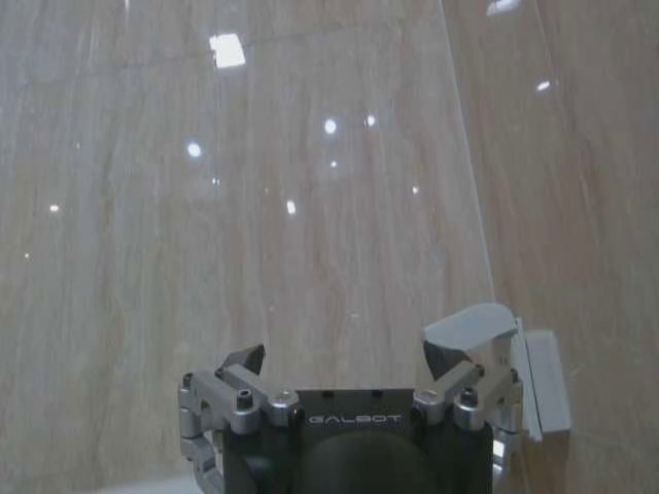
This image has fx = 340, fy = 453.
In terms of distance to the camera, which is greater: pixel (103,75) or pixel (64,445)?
pixel (103,75)

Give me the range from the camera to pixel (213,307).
0.567 m

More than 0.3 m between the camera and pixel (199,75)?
yes

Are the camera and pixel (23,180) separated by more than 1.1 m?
no

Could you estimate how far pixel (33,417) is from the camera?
0.545 m

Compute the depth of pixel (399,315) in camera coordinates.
0.557 m

